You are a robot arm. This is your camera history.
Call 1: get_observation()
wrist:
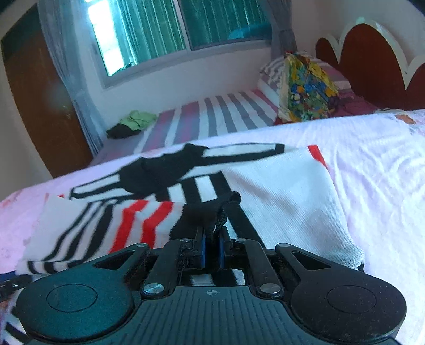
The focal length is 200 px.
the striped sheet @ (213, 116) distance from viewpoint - 1.2 meters.
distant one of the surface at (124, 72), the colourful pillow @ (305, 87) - The surface at (124, 72).
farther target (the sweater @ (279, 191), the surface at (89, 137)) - The surface at (89, 137).
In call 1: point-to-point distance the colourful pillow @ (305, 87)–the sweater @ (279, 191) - 1.0 meters.
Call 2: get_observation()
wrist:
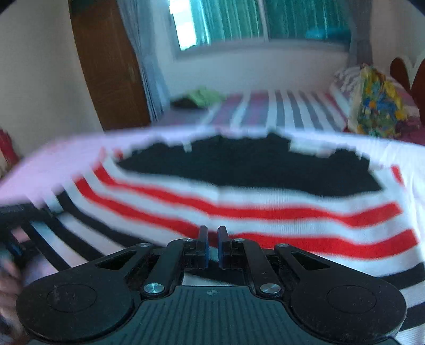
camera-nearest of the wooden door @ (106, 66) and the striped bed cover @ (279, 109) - The striped bed cover.
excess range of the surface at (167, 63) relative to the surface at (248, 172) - 1.3 meters.
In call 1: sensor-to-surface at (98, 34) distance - 1.2 meters.
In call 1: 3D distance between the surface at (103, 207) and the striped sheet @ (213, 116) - 1.1 meters.
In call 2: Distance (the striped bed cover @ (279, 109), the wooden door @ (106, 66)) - 1.9 meters.
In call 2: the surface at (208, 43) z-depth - 1.4 meters.
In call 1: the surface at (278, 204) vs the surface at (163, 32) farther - The surface at (163, 32).
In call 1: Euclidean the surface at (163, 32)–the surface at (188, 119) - 0.9 meters.
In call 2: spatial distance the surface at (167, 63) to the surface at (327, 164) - 1.8 meters.
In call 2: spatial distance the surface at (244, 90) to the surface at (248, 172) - 1.6 meters.
